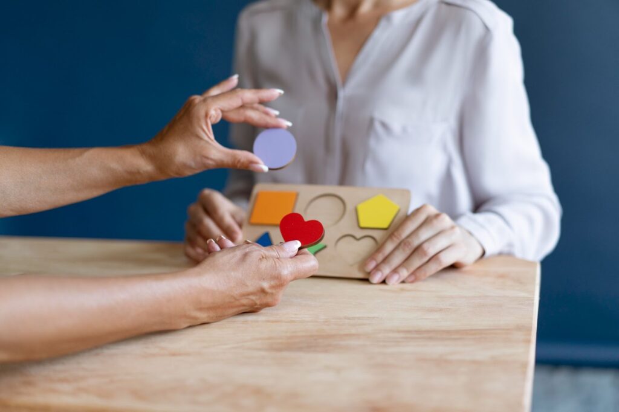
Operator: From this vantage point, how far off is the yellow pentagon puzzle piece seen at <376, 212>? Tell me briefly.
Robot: Close to 1.30 meters.
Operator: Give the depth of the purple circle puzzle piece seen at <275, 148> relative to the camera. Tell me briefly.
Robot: The depth is 1.33 meters.
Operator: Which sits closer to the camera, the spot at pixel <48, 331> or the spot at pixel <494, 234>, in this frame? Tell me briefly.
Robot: The spot at pixel <48, 331>.
